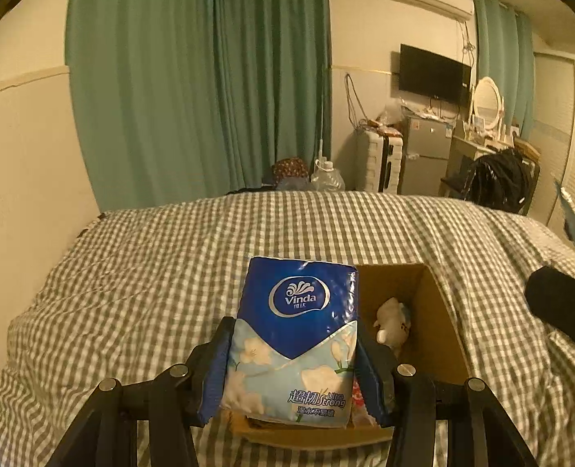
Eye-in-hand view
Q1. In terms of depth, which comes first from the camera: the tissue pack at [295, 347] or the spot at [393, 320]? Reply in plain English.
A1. That would be the tissue pack.

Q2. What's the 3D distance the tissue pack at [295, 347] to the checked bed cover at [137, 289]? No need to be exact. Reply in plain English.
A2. Close to 40 centimeters.

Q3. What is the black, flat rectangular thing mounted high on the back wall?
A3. A television or monitor

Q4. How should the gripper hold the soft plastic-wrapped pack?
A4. Grip it gently from both sides so the wrapper doesn't tear and the contents aren't crushed.

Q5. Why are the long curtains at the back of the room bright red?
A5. They aren't red; the curtains are a muted green.

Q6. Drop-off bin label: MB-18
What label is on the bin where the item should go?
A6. MB-18

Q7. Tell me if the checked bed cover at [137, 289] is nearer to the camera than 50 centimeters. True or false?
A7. True

